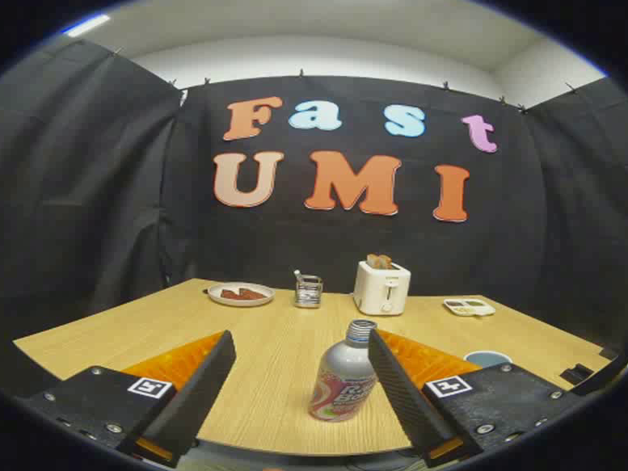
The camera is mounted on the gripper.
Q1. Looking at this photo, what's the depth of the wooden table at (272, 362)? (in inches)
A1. 11.8in

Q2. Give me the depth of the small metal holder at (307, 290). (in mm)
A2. 586mm

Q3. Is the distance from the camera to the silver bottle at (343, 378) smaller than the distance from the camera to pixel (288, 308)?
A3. yes

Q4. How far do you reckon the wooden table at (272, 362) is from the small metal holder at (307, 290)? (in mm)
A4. 297mm

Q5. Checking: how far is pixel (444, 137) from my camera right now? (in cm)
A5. 73.0cm

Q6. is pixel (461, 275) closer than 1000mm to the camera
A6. yes

